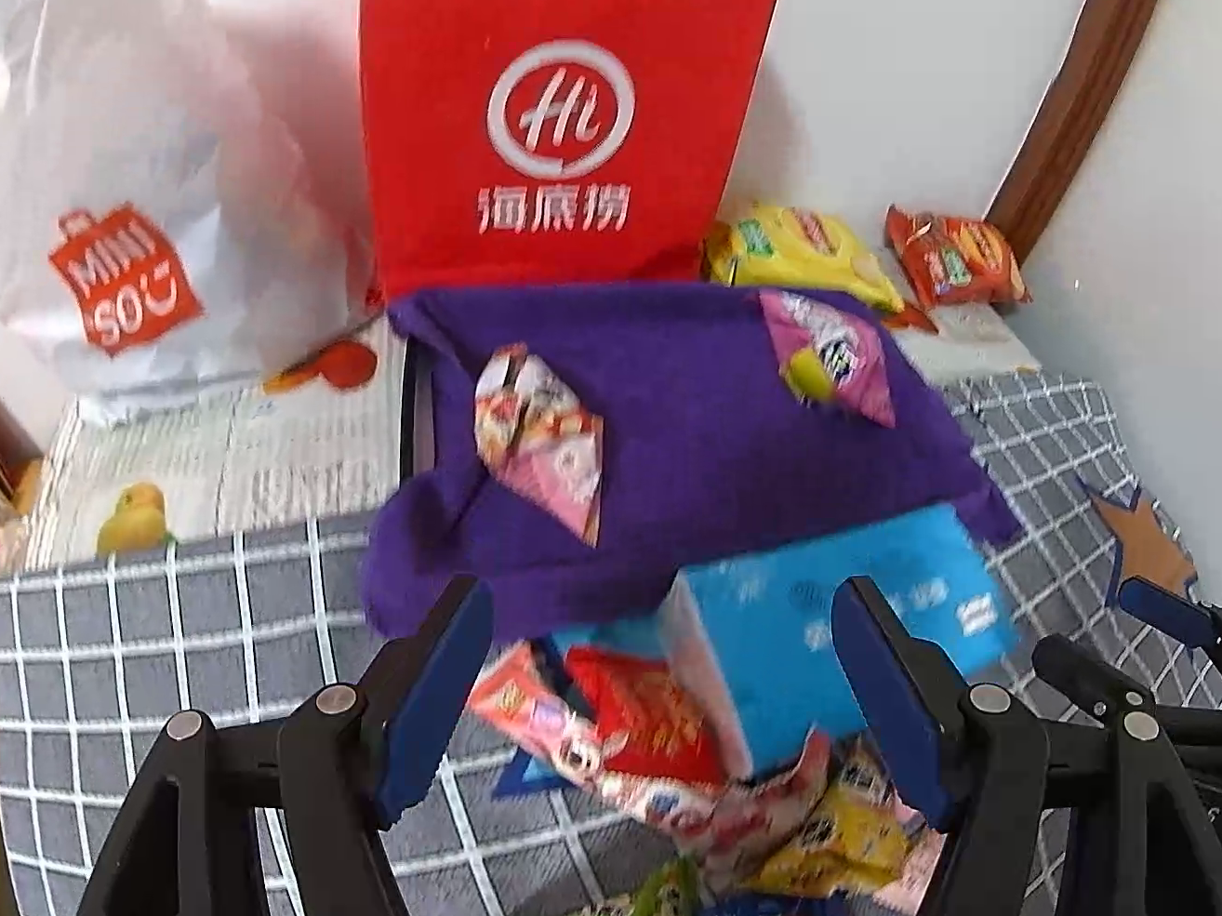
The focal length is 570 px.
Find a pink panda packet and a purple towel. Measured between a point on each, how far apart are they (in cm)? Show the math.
Pink panda packet: at (540, 441), depth ≈ 26.9 cm
Purple towel: at (716, 462), depth ≈ 33.3 cm
Offset in the image plane ≈ 9.1 cm
Depth offset = 33.3 - 26.9 = 6.4 cm
Total distance = sqrt(offset in the image plane^2 + depth offset^2) = sqrt(9.1^2 + 6.4^2) = 11.1 cm
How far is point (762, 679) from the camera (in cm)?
19.8
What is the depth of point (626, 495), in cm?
30.7
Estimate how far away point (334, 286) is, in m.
0.32
